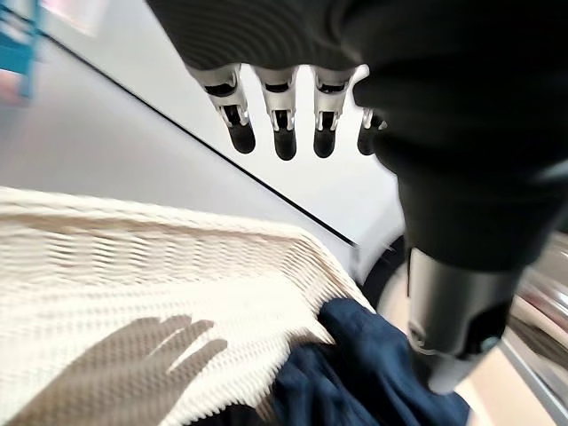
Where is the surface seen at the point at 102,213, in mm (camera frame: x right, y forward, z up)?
(-161, 240, 13)

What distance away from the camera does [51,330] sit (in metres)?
0.21

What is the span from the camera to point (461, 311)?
0.08 meters

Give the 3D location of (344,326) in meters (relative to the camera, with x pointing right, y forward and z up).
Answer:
(0.062, 0.315, -0.110)

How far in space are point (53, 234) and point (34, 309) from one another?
0.195ft

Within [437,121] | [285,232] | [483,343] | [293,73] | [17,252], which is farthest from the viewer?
[285,232]

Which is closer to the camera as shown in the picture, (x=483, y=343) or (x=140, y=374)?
(x=483, y=343)

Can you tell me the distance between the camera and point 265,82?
14.6 centimetres

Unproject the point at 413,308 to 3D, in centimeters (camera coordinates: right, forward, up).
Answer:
(3.9, 8.8, -2.5)

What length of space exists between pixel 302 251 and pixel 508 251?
343mm

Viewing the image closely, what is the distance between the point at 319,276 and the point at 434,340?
31.7 cm

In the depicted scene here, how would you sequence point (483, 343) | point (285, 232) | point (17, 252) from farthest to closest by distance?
point (285, 232) > point (17, 252) > point (483, 343)

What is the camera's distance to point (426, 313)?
0.08 meters

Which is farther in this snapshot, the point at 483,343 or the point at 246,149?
the point at 246,149

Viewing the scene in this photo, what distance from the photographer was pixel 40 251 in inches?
8.75

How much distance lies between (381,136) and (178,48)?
72 millimetres

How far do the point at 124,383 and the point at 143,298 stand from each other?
80mm

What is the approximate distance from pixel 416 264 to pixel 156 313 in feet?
0.84

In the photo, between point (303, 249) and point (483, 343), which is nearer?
point (483, 343)

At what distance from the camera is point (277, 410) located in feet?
0.78

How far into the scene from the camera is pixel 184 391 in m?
0.23

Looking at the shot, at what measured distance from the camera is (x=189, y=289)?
299 mm

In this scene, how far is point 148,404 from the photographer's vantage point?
205 mm
